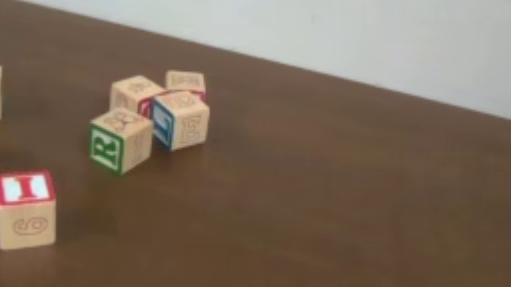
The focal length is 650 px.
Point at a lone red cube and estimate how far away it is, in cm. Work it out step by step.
Pixel: (24, 208)
Endpoints: (23, 172), (27, 247)
Span in the image = √((27 − 23)² + (247 − 172)²) = 75 px
True span ≈ 4.1 cm
Distance = focal length × true span ÷ span in the image = 650 × 4.1 ÷ 75 = 35.5 cm
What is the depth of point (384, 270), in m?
0.385
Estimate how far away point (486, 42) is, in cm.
58.0
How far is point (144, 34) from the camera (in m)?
0.641
